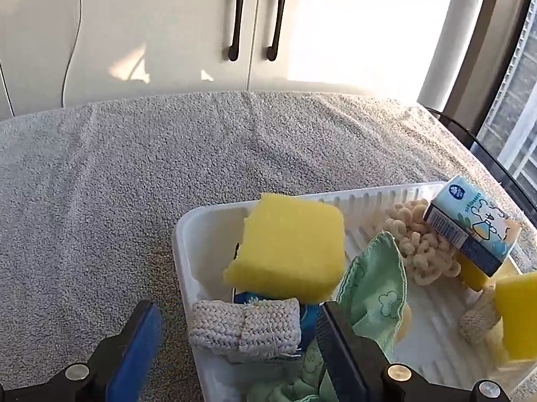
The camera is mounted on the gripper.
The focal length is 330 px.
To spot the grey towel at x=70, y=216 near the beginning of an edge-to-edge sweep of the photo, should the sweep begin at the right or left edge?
left
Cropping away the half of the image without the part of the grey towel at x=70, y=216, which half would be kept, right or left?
left
